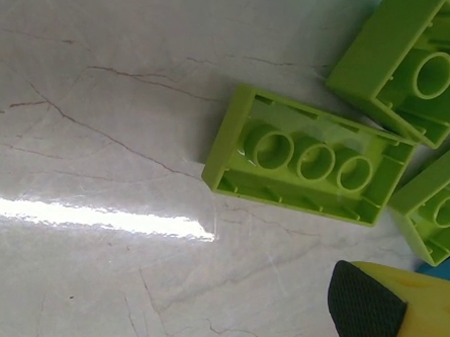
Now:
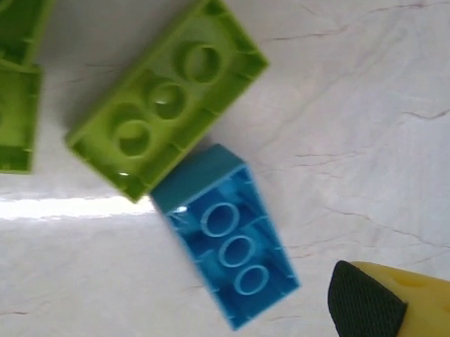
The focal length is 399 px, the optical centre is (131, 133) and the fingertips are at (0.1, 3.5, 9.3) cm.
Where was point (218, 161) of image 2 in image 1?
out of view
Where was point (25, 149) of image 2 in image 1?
[377, 205]
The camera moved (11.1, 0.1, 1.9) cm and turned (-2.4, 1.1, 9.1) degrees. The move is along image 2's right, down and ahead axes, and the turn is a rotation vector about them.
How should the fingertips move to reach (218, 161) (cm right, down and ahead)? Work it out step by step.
Match in image 1: out of view, so can't triangulate
Estimated depth ~ 13.2 cm
Right of the camera = (x - centre x) * depth / focal length = (218 - 131) * 13.2 / 399 = 2.9 cm
Down from the camera = (y - centre y) * depth / focal length = (161 - 133) * 13.2 / 399 = 0.9 cm
Offset = (right, down, depth) - fingertips = (2.9, 0.9, 13.2) - (0.1, 3.5, 9.3) = (2.8, -2.6, 3.9) cm
If I closed now, would that point be between the fingertips? no
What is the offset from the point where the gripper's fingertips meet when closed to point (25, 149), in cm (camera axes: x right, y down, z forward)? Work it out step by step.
Match in image 1: (377, 205)
Lens distortion: small
Corrected for the turn = (377, 205) rotated by (2.4, -1.1, -9.1) degrees = (372, 149)
Parallax in x = 372 - 25 = 347 px
Pixels from centre = 372 - 131 = 241 px
Depth = (focal length * move right - pixels from centre * move ahead) / parallax = (399 * 11.1 - 241 * 1.9) / 347 = (4428.9 - 457.9) / 347 = 3971 / 347 = 11.4 cm
Right of the camera = (x - centre x) * depth / focal length = (25 - 131) * 11.4 / 399 = -3.0 cm
Down from the camera = (y - centre y) * depth / focal length = (149 - 133) * 11.4 / 399 = 0.5 cm
Offset = (right, down, depth) - fingertips = (-3.0, 0.5, 11.4) - (0.1, 3.5, 9.3) = (-3.1, -3.0, 2.1) cm
If I closed now, would that point be between the fingertips? no
